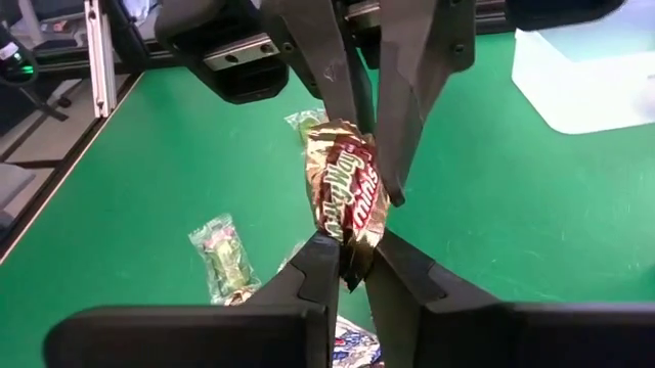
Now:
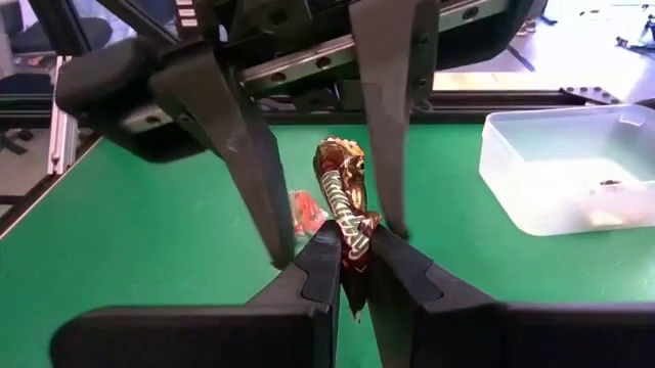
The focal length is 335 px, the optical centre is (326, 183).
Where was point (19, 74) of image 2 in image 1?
[49, 40]
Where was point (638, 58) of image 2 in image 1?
out of view
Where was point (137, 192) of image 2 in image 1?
[177, 126]
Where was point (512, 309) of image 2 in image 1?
on the gripper
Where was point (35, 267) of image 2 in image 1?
[101, 194]
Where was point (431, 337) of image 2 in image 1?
on the gripper
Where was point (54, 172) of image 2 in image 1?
[101, 115]
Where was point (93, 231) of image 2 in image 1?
[144, 162]
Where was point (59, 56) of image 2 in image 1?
[86, 2]
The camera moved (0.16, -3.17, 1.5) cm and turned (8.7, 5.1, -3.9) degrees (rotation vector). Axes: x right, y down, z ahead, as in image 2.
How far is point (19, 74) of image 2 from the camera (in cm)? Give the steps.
In image 1: (49, 40)
Lens distortion: small
Without the rotation = (49, 40) rotated by (-8.7, -5.1, 3.9) degrees = (22, 69)
Disparity in y = 69 - 74 = -5 px, too small to triangulate
Depth: about 182.7 cm
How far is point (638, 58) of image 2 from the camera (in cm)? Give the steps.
In image 1: out of view, so can't triangulate
Depth: about 264.2 cm
